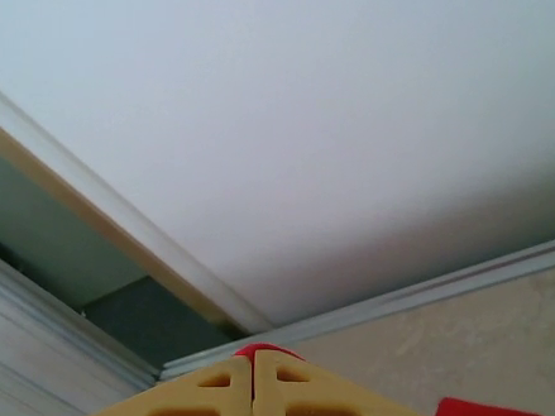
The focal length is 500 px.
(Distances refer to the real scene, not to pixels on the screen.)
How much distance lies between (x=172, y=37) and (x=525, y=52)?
40.9 centimetres

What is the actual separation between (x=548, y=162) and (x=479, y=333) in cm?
22.9

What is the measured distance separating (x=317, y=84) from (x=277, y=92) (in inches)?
2.14

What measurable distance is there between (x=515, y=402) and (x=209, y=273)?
558 mm

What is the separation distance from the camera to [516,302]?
0.623 meters

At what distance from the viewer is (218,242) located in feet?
2.854

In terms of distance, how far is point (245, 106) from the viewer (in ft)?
2.175

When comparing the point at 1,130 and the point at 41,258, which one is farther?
the point at 41,258

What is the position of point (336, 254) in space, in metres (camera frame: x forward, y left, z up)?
(0.826, -0.097, -0.076)

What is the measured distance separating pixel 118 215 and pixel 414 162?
20.08 inches

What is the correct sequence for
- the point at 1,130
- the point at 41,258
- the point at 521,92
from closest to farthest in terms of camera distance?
the point at 521,92 < the point at 1,130 < the point at 41,258

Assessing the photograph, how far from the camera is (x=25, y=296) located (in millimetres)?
945

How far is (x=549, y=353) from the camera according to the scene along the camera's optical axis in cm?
55.6

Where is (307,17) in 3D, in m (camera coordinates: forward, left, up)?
(0.565, -0.034, 0.218)

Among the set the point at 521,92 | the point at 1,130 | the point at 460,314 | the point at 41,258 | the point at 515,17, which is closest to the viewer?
the point at 515,17

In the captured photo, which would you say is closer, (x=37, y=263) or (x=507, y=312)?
(x=507, y=312)

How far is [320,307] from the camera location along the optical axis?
939mm

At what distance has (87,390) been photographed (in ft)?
3.247

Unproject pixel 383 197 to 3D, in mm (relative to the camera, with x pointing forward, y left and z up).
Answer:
(722, -151, 15)

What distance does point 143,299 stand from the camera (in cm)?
337.1

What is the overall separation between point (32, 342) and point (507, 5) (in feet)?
3.115

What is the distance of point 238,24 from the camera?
0.587 metres
